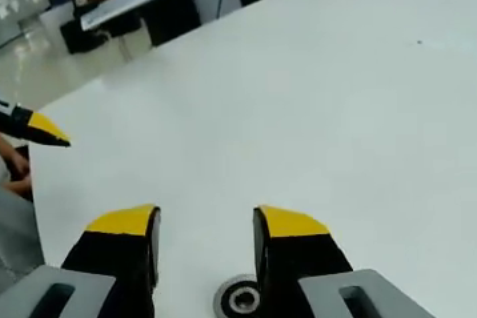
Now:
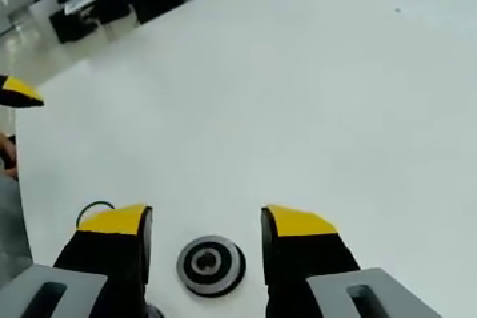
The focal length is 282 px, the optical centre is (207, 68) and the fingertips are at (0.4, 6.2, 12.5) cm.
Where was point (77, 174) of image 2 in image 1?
[94, 193]
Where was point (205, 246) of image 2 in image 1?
[243, 285]
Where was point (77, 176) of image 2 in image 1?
[94, 194]
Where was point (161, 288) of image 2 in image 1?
out of view
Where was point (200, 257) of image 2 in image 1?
[238, 295]
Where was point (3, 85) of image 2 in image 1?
[28, 122]
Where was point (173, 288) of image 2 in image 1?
out of view
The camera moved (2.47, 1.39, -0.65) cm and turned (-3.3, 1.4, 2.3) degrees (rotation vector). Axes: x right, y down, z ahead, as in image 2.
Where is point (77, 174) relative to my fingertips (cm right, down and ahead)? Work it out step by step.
Match in image 1: (94, 193)
Lens distortion: too large to triangulate
Estimated depth ≈ 26.8 cm
Right of the camera ≈ -14.0 cm
Down from the camera ≈ 11.5 cm
Offset = (right, down, depth) − fingertips = (-14.0, 11.5, 26.8) − (0.4, 6.2, 12.5) = (-14.4, 5.3, 14.3) cm
Would closing now pinch that exact spot? no
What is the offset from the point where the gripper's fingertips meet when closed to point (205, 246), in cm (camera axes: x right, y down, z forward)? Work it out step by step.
Match in image 1: (243, 285)
Lens distortion: too large to triangulate
Estimated depth ≈ 15.4 cm
Right of the camera ≈ -0.1 cm
Down from the camera ≈ 11.3 cm
Offset = (right, down, depth) − fingertips = (-0.1, 11.3, 15.4) − (0.4, 6.2, 12.5) = (-0.5, 5.1, 2.9) cm
Would closing now pinch that exact spot? no
